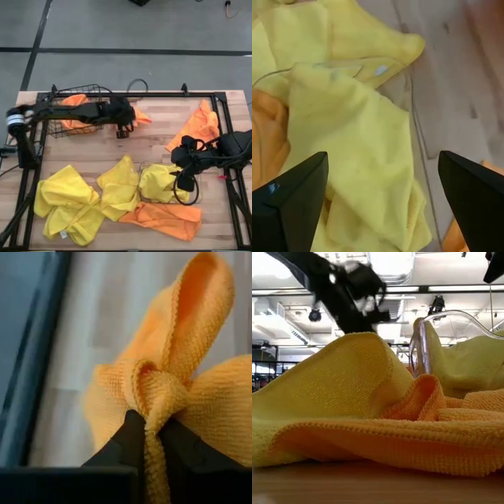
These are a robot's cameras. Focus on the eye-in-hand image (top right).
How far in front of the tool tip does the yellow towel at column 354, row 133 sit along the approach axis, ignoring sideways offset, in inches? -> 4.1 inches
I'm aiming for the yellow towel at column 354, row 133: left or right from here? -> Left
